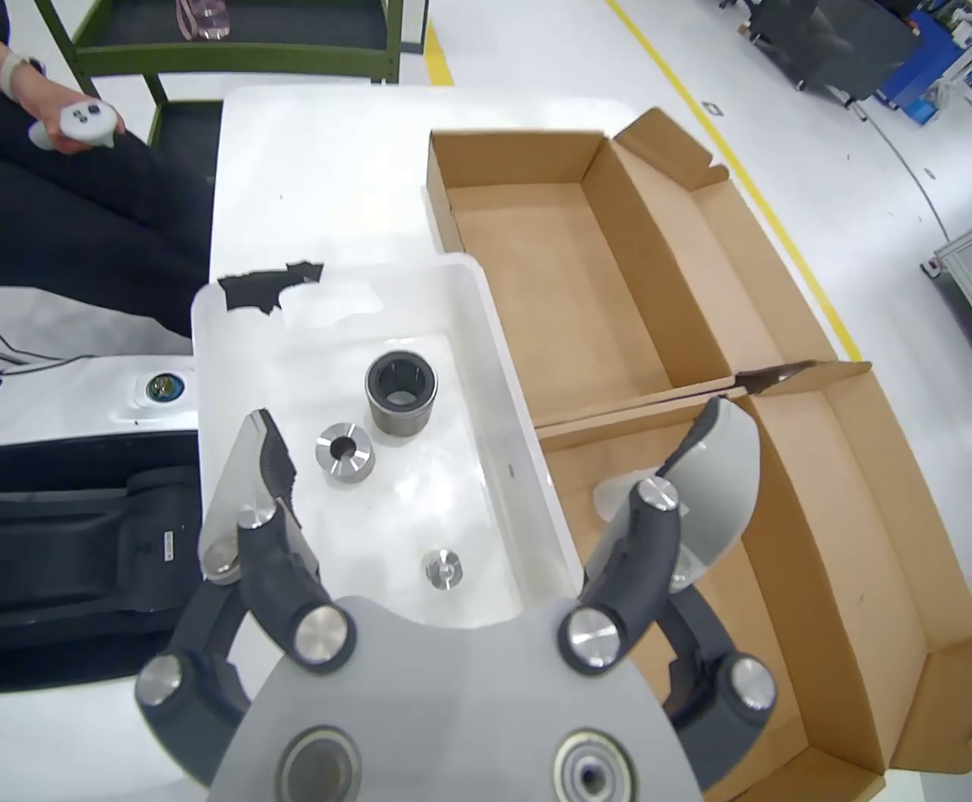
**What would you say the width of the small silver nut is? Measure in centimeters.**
2.5

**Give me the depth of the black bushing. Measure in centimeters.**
29.9

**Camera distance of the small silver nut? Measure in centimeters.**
24.1

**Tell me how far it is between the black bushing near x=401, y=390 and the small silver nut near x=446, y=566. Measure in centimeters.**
13.7

